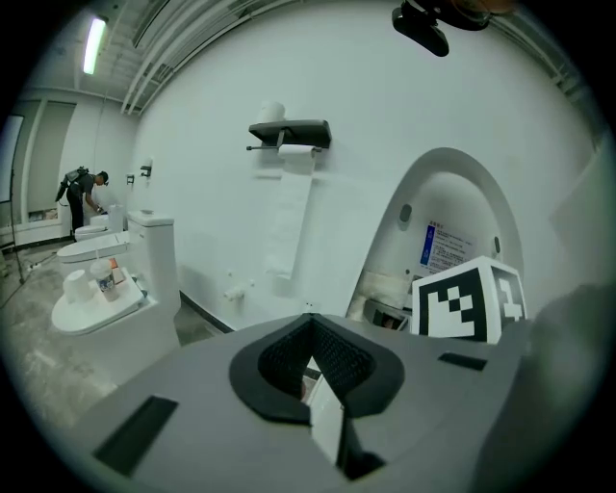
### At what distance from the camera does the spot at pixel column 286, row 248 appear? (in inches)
18.3

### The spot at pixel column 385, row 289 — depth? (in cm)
19.0

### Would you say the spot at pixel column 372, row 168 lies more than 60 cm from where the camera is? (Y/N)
N.

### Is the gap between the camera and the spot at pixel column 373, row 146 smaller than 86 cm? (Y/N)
Y.

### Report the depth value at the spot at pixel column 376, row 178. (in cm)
40.1

